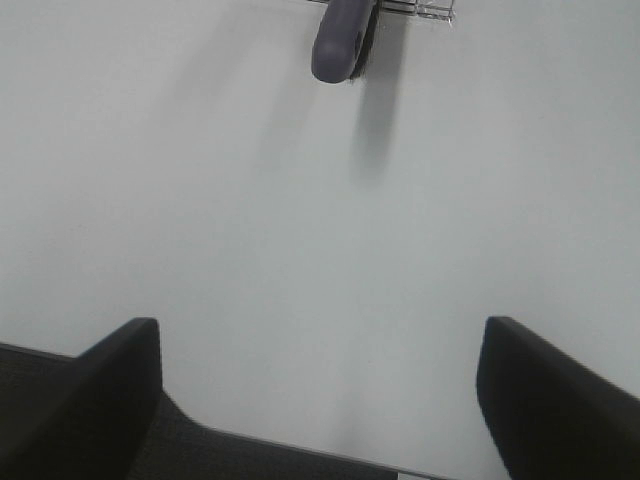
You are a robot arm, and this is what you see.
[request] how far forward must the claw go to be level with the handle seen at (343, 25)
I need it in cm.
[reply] Close to 23.4 cm.
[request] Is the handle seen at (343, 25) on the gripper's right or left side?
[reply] right
